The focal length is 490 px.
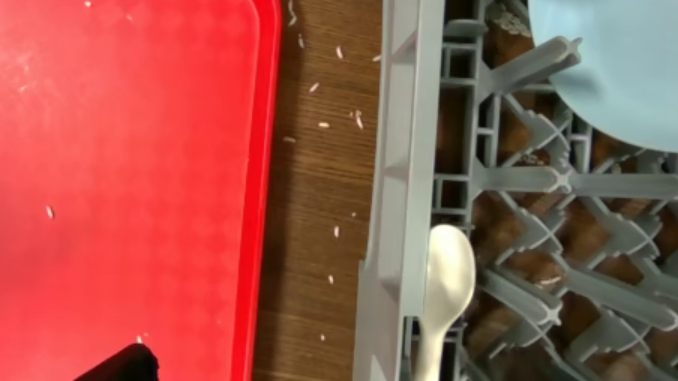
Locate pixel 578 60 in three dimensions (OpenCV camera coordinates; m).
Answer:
(0.093, -0.050, 0.189)

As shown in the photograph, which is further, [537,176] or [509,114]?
[509,114]

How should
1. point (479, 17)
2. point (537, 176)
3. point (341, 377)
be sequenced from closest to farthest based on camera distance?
point (537, 176) < point (479, 17) < point (341, 377)

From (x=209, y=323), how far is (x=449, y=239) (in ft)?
0.48

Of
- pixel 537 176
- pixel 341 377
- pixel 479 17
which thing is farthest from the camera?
pixel 341 377

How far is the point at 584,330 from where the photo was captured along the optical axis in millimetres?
288

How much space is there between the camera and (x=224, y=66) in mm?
275

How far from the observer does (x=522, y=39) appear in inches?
11.04

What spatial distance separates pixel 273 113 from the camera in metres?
0.26

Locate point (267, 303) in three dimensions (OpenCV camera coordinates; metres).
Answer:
(-0.042, 0.066, 0.283)

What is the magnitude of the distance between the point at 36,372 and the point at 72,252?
2.93 inches

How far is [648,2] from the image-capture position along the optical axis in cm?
20.8

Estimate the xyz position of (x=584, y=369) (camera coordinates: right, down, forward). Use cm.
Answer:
(13.2, 9.6, 26.3)

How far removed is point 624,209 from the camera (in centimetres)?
28.4

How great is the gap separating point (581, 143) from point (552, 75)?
0.06m

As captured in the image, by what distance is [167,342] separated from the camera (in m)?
0.28

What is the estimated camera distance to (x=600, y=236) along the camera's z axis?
0.935 ft

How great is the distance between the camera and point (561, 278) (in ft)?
0.93

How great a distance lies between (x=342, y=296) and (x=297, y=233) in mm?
45

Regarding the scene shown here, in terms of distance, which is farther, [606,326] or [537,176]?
[606,326]

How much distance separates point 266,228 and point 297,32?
114 millimetres

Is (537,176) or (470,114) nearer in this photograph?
(537,176)

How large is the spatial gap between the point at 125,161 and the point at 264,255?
0.316ft
